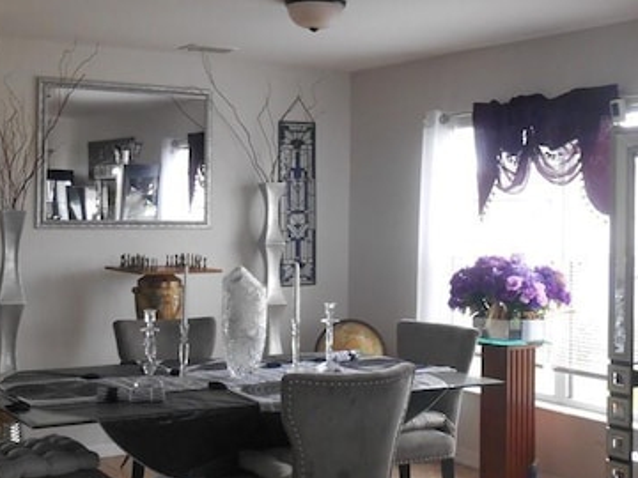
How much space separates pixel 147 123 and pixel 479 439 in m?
2.63

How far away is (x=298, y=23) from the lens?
4.43 m

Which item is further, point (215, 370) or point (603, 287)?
point (603, 287)

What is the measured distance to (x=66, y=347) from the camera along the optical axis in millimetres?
5668

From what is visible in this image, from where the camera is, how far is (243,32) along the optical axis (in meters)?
5.18

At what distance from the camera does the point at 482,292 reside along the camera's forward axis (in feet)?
16.4

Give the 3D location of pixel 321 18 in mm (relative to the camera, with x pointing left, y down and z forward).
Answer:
(-11, -961, 4277)

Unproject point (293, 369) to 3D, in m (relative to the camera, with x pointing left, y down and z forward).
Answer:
(0.11, 0.55, 4.22)

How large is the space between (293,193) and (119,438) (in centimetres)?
321

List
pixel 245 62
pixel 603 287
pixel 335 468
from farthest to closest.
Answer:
pixel 245 62, pixel 603 287, pixel 335 468

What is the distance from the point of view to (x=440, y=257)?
597 cm

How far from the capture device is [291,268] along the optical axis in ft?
21.1

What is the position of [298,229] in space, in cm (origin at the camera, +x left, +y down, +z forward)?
(13, -6, 646)

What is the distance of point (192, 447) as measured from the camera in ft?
11.7

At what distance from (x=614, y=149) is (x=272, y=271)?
8.27 ft

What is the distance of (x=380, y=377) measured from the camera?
10.6 feet

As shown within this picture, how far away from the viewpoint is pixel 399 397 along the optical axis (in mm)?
3320

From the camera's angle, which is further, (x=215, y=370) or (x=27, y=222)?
(x=27, y=222)

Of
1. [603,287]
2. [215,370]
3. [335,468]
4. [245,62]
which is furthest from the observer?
[245,62]

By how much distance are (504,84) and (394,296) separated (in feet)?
5.13

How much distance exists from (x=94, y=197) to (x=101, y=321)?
0.73 m

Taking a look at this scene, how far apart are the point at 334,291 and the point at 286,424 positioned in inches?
137

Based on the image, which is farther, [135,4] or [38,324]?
[38,324]
